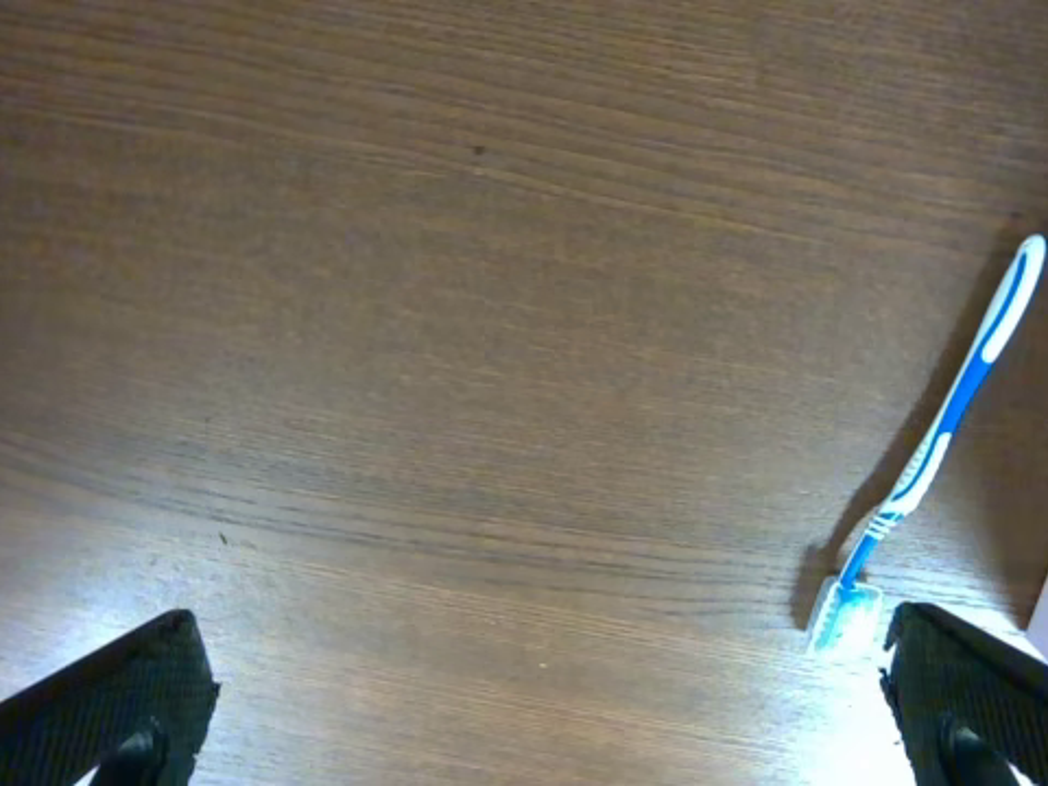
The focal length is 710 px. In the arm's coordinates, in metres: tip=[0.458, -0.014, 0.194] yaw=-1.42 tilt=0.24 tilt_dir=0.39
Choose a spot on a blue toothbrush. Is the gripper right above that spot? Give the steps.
Blue toothbrush: pixel (848, 610)
Going straight down, the gripper lands at: (583, 369)
Error right in the picture ≈ 0.115 m
Error up in the picture ≈ -0.099 m
Picture right, in the arm's axes = (cos(yaw), sin(yaw)) = (cos(-1.42), sin(-1.42)) = (0.150, -0.989)
Picture up, in the arm's axes = (-sin(yaw), cos(yaw)) = (0.989, 0.150)
Move = error right × picture right + error up × picture up = 0.115 × (0.150, -0.989) + (-0.099) × (0.989, 0.150) = (-0.081, -0.129) m
New position = tip + move = (0.458, -0.014) + (-0.081, -0.129) = (0.377, -0.143) m
Length of the move = √((-0.081)² + (-0.129)²) = 0.152 m
Lined up (within 0.02 m)? 0.152 ≥ 0.02, so no
